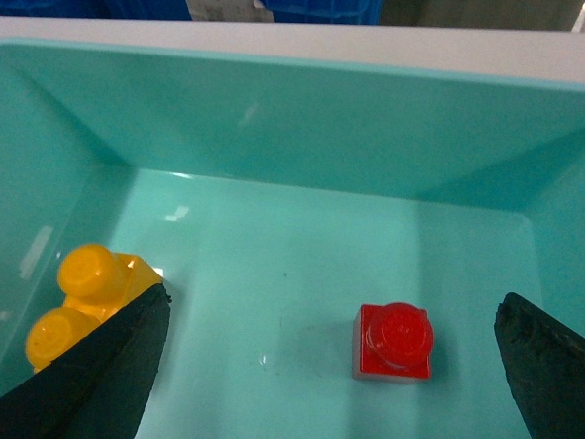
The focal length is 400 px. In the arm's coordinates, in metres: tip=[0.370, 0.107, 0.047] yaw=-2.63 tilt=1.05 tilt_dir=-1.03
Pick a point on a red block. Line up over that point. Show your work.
Red block: pixel (394, 332)
Spot straight below the gripper: (327, 372)
Gap right in the picture ≈ 0.027 m
Gap up in the picture ≈ 0.008 m
Picture right, in the arm's axes = (cos(yaw), sin(yaw)) = (cos(-2.63), sin(-2.63)) = (-0.872, -0.490)
Picture up, in the arm's axes = (-sin(yaw), cos(yaw)) = (0.490, -0.872)
Move = gap right * picture right + gap up * picture up = 0.027 * (-0.872, -0.490) + 0.008 * (0.490, -0.872) = (-0.020, -0.020) m
Goal = tip + move = (0.370, 0.107) + (-0.020, -0.020) = (0.350, 0.087) m
Distance to move = sqrt((-0.020)^2 + (-0.020)^2) = 0.028 m
Lined up before the move (within 0.02 m)? 0.028 >= 0.02, so no
